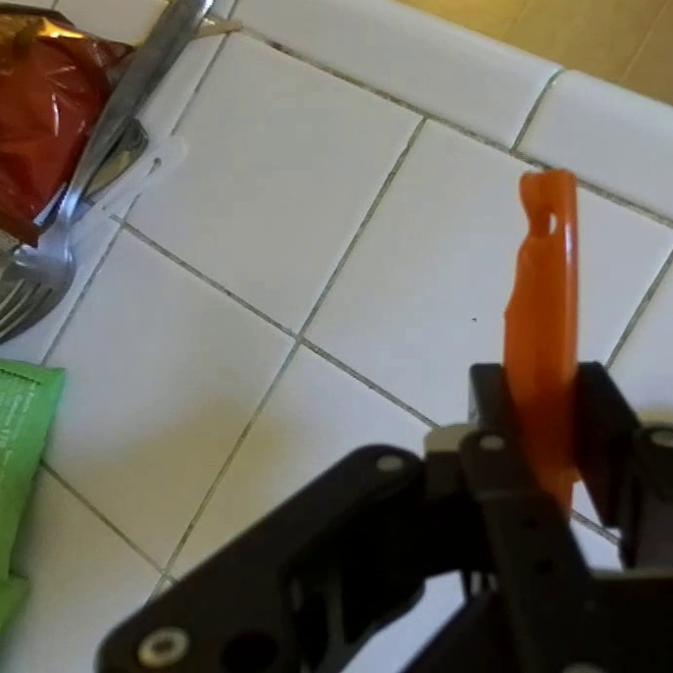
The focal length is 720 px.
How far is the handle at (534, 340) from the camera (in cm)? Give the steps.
True size ≈ 1.6 cm
Opposite edges: (504, 340), (576, 340)
Apparent size = 576 - 504 = 72 px
Depth = focal length · true size / apparent size = 720 · 1.6 / 72 = 16.0 cm
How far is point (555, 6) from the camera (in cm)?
136.5
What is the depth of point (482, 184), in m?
0.282
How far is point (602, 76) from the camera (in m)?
1.306
